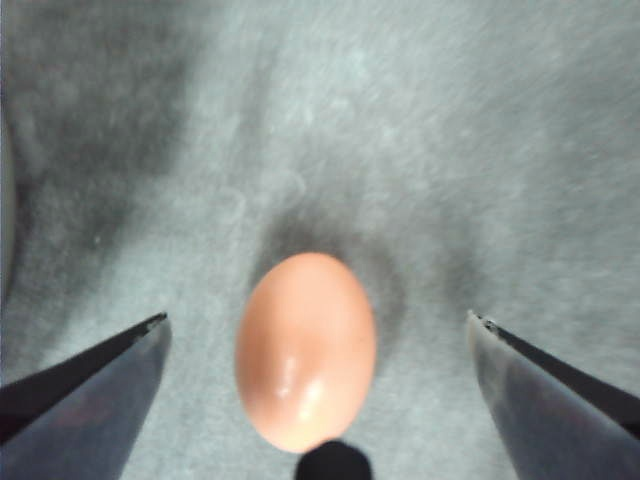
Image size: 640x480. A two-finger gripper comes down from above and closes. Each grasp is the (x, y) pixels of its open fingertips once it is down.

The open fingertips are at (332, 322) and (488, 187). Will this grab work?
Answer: No

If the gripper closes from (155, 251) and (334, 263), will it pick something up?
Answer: No

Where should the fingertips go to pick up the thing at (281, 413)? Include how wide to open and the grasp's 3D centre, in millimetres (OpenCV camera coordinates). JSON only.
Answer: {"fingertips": [[217, 342], [408, 349]], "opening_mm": 65, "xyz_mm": [-6, 36, 153]}

